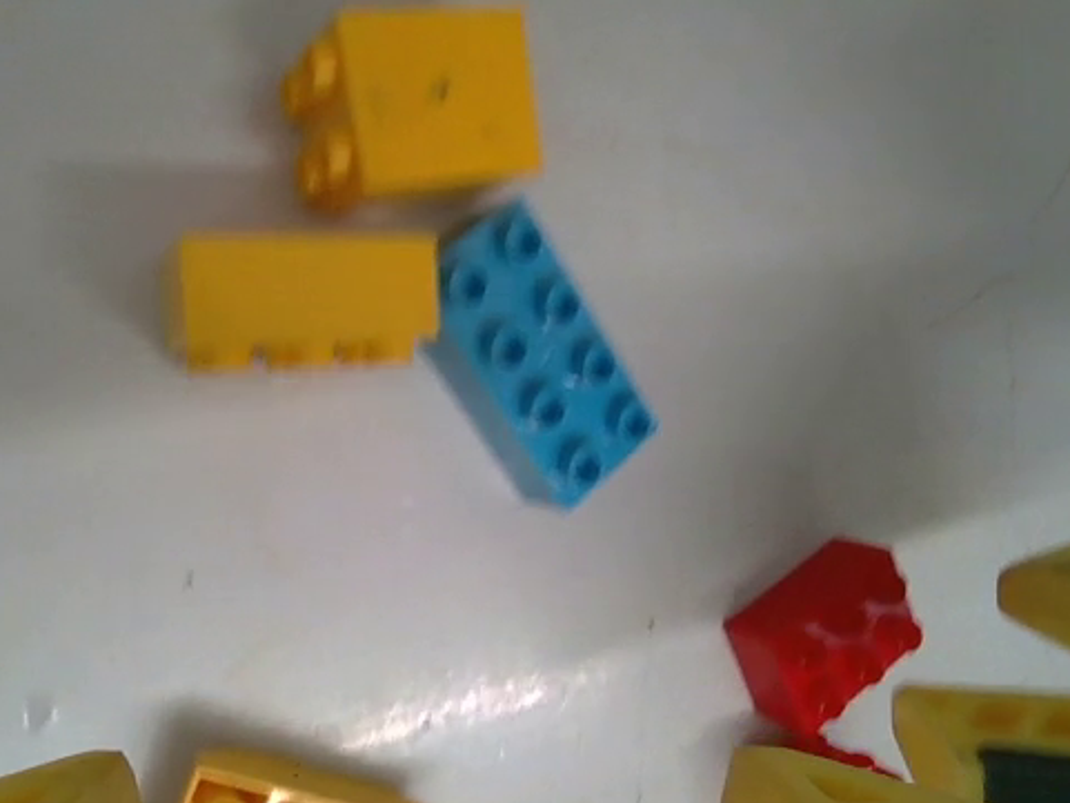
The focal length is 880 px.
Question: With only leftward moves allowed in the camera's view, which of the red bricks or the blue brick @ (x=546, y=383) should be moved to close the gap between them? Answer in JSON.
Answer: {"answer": "the red bricks"}

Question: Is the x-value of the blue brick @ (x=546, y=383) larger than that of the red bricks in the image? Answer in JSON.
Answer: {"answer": "no"}

